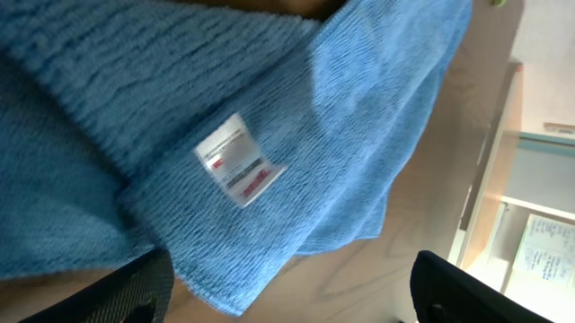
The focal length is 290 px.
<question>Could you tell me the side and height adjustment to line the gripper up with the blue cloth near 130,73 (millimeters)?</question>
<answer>Correction is 43 mm to the left and 59 mm up.</answer>
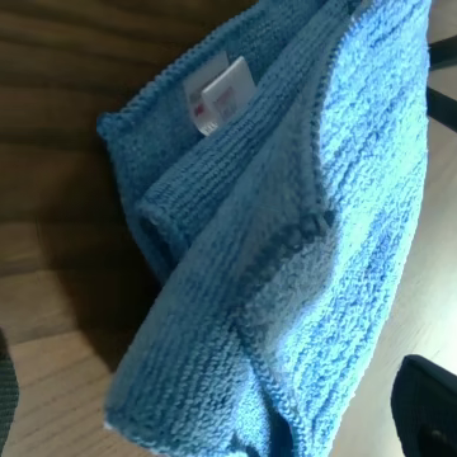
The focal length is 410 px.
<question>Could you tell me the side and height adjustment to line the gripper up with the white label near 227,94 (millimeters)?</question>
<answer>Correction is 8 mm to the right and 55 mm up.</answer>
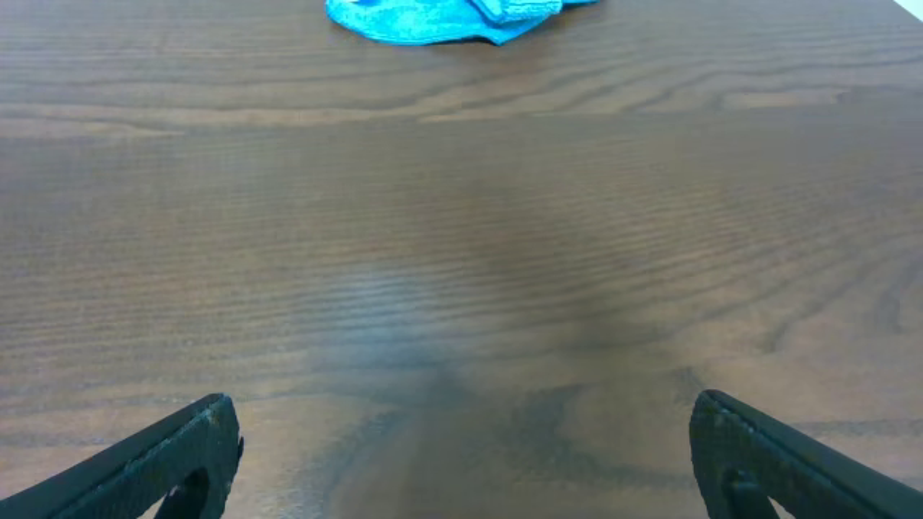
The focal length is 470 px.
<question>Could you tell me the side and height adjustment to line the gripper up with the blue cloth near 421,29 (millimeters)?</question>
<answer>Correction is 28 mm to the left and 81 mm up.</answer>
